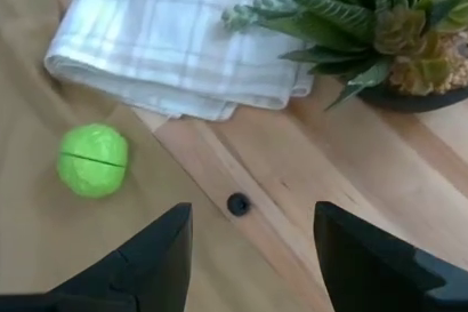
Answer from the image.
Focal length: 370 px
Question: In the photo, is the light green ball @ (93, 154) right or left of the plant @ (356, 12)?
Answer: left

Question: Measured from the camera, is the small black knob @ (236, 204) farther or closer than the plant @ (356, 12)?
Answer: farther

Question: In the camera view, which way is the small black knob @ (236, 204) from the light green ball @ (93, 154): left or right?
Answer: right

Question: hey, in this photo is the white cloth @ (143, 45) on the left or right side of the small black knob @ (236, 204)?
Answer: left

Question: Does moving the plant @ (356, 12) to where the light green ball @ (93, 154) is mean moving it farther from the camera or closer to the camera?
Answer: farther

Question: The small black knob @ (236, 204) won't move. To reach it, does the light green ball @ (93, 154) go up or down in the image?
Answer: down

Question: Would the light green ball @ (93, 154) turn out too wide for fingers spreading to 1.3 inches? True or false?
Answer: true

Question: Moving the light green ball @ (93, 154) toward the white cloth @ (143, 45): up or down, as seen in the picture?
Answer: up

